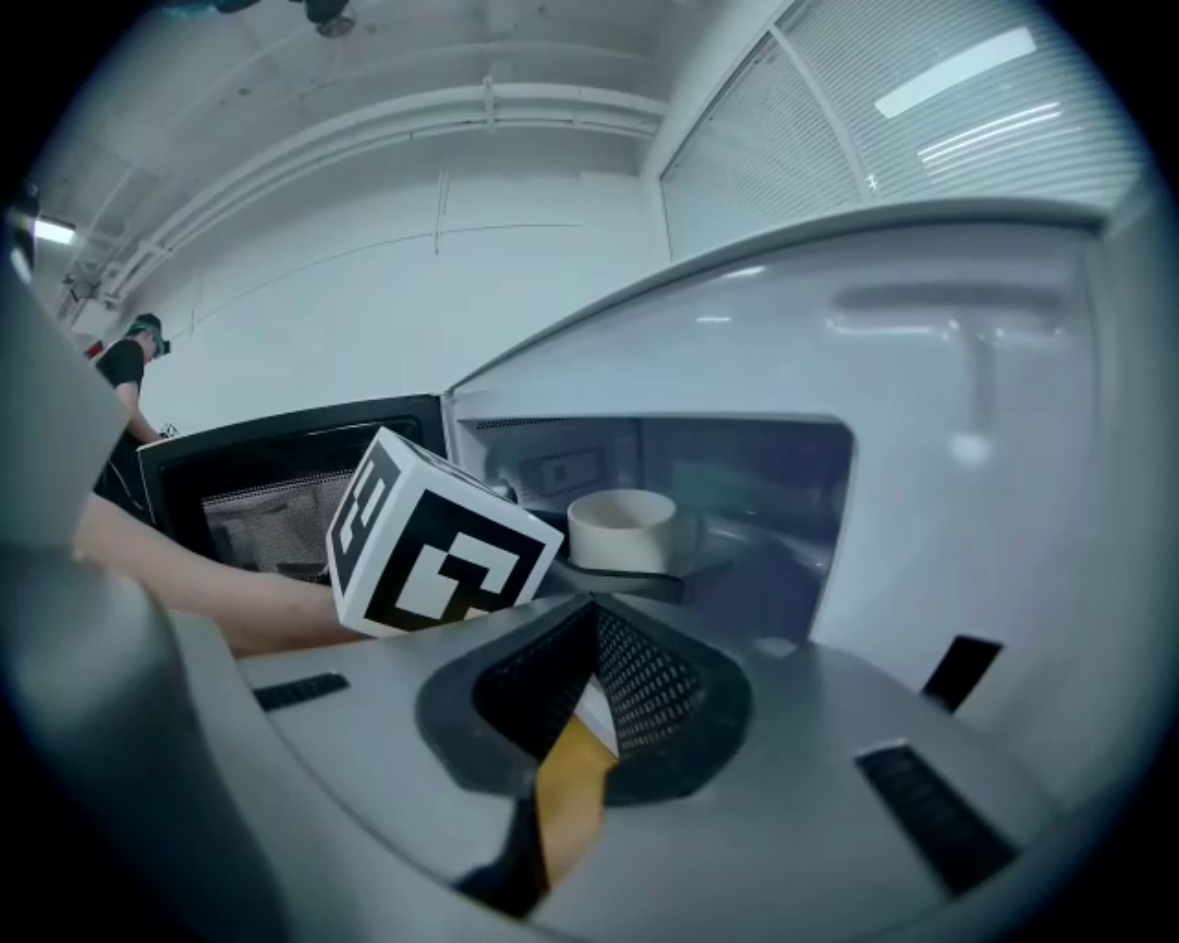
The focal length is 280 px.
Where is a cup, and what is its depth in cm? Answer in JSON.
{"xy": [612, 518], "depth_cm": 23.2}
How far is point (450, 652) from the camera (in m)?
0.062
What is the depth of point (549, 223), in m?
1.465
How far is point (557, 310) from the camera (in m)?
1.578
